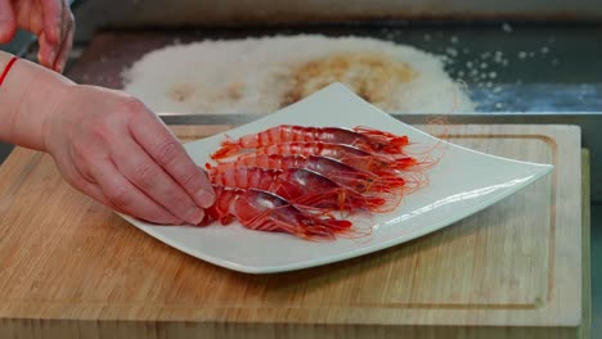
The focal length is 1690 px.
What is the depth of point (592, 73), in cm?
171.2
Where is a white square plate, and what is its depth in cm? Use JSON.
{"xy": [396, 226], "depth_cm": 125.1}
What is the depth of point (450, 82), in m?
1.71
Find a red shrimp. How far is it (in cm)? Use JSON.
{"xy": [317, 135], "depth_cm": 137.1}
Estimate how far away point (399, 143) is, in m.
1.36
